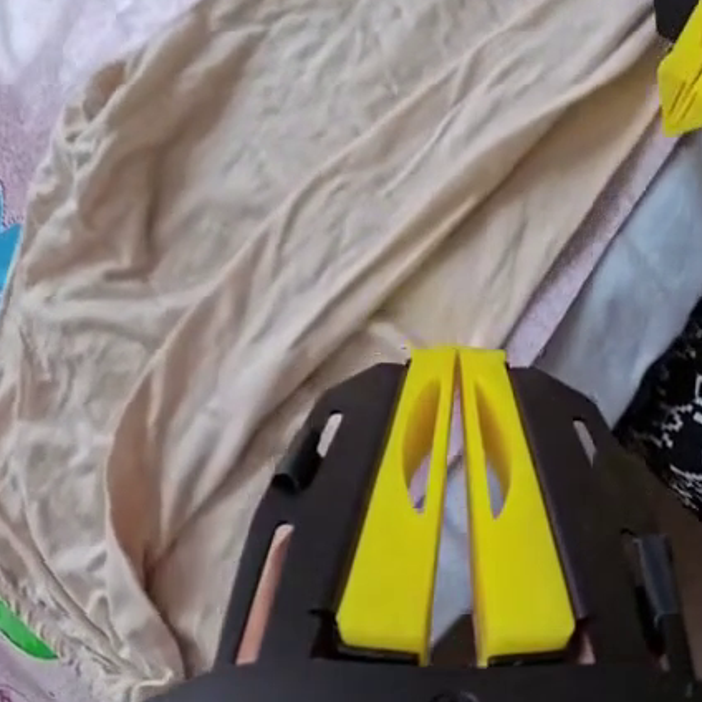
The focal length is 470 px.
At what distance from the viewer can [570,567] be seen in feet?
0.21

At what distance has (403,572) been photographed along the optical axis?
7.0 cm

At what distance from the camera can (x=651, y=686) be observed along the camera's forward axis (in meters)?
0.04

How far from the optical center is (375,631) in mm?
62

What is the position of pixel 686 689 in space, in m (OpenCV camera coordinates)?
(0.041, 0.044, 0.039)

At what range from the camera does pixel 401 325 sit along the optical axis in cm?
18.6

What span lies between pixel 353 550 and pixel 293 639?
1.8cm

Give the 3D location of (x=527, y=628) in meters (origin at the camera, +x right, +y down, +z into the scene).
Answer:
(0.025, 0.041, 0.058)

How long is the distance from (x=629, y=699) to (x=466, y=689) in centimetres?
2.1

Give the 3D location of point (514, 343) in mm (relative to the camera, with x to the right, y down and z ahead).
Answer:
(65, -3, 178)

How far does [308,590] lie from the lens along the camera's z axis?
0.07 metres

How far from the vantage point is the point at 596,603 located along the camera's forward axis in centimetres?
5.8

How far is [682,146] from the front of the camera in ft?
0.53

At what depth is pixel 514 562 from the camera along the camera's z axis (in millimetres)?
68
